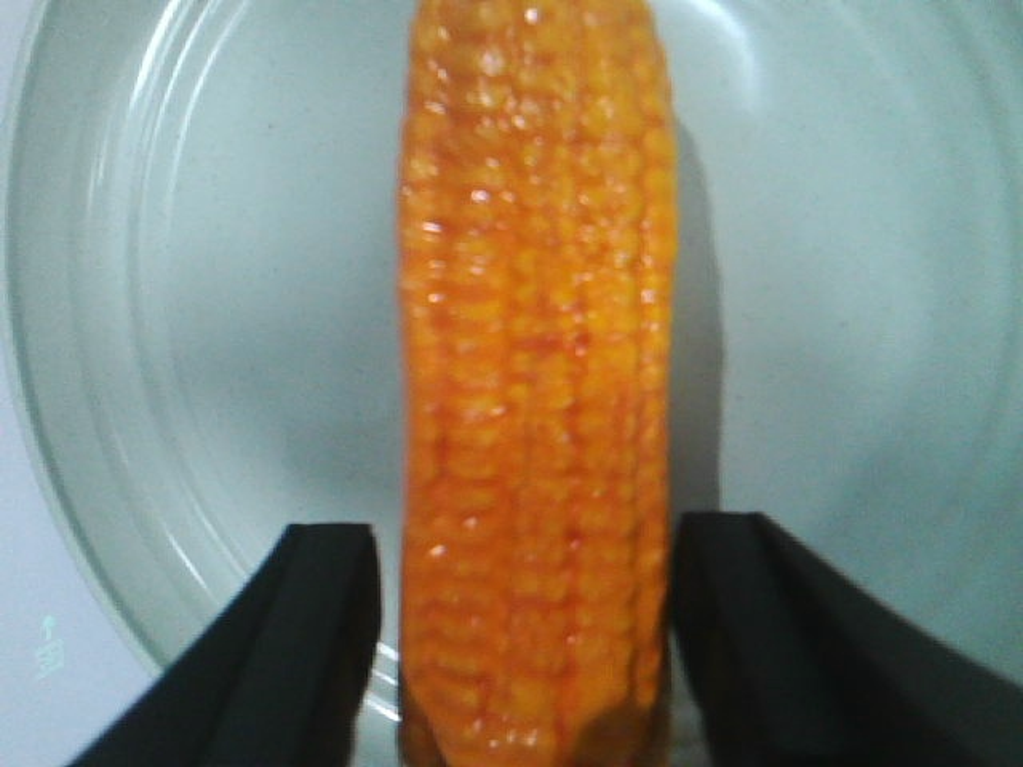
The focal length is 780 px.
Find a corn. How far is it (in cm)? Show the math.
Pixel: (537, 184)
Edge pixels: (408, 383), (665, 383)
Span in pixels = 665 − 408 = 257 px
Real span ≈ 3.5 cm
Depth = focal length × real span ÷ span in pixels = 780 × 3.5 ÷ 257 = 10.6 cm
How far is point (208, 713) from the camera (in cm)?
8.1
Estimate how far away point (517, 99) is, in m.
0.103
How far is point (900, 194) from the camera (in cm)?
11.9
